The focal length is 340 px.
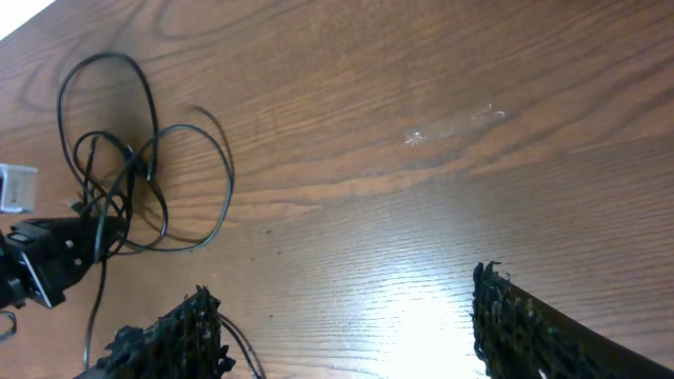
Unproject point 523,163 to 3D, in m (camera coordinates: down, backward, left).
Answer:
(-0.020, -0.275, -0.154)

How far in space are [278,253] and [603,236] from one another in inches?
11.50

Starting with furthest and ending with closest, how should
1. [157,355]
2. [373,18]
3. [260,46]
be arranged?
[260,46], [373,18], [157,355]

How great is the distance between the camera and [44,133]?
0.50m

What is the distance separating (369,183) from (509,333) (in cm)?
25.8

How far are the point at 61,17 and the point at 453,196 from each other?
1.813ft

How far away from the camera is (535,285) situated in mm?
282

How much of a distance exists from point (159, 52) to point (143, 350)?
1.387ft

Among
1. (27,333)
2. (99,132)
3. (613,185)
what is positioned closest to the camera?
(613,185)

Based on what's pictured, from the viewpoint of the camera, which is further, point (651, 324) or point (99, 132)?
point (99, 132)

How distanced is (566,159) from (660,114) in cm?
6.3

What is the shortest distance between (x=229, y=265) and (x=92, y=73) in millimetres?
317

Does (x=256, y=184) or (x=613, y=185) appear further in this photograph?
(x=256, y=184)

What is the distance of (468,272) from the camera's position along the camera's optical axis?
0.985ft

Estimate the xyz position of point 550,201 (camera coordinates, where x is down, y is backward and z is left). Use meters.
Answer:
(0.011, -0.271, -0.173)

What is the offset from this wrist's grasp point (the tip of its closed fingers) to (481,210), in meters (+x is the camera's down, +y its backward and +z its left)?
(-0.016, -0.196, -0.126)

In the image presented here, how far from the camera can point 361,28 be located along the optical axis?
1.020 feet

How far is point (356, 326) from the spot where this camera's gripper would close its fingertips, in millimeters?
275

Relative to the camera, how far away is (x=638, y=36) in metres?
0.24

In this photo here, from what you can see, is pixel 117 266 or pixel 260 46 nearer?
pixel 260 46

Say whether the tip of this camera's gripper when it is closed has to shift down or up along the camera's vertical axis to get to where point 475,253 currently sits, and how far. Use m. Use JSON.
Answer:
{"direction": "down", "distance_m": 0.022}

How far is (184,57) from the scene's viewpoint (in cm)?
38.9

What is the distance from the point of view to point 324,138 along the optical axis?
0.34 m

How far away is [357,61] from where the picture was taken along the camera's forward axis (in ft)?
1.03

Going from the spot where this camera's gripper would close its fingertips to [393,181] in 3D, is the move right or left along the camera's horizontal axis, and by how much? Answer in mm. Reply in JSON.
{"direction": "right", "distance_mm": 55}

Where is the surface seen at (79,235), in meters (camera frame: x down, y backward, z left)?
(0.049, -0.352, 0.264)

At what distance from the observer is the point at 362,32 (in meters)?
0.31
